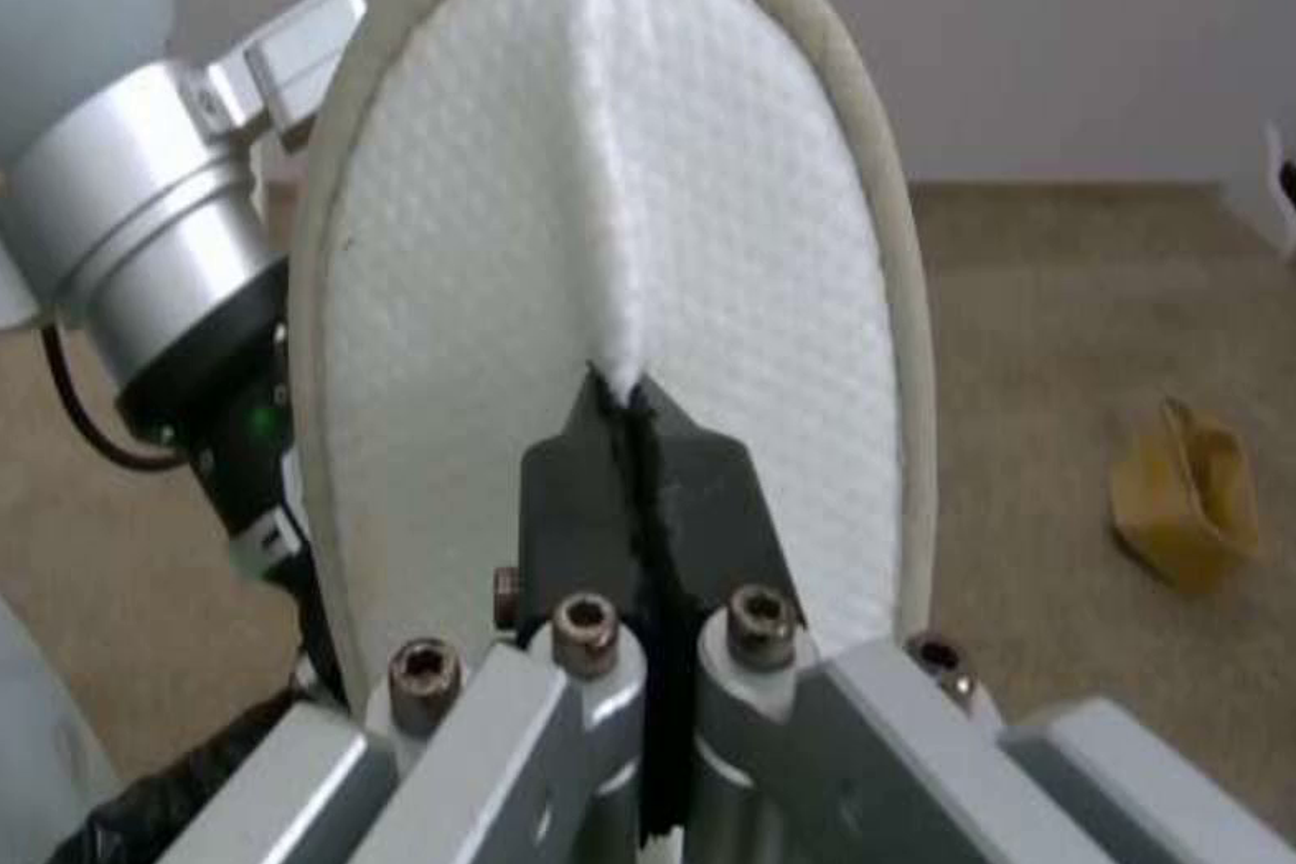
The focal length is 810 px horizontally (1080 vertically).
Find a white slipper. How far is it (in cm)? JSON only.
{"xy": [604, 139], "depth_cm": 12.8}
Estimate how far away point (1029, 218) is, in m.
1.243
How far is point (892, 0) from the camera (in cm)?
105.6
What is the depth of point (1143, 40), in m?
1.177
